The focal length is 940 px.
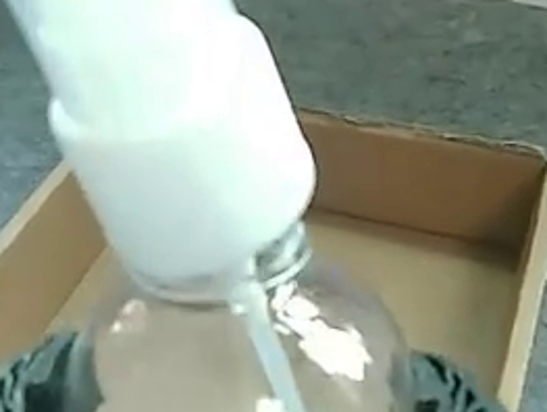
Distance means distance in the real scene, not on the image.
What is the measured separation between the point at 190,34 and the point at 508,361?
0.567 feet

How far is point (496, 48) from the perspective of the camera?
16.24 inches

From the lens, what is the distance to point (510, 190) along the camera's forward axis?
0.300 metres

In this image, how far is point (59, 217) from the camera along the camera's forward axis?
0.293 meters

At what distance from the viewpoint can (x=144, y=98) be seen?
79 millimetres

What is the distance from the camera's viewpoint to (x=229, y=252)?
9.2 centimetres

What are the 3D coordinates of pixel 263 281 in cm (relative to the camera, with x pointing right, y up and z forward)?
(-0.1, -0.8, 9.6)

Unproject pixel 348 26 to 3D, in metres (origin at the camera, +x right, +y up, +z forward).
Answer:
(0.035, 0.084, 0.433)

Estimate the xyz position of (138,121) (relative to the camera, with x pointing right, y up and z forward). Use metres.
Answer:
(-0.012, 0.007, 0.080)

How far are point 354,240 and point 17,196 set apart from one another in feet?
0.420

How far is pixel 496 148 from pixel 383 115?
91mm

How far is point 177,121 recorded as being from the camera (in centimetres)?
8.0

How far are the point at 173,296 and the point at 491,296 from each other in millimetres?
219

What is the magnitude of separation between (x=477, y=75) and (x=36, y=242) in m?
0.206

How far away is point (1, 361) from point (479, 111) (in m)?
0.210

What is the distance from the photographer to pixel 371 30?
1.408ft

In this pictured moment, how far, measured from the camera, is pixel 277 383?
9.5cm

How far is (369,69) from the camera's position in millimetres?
405
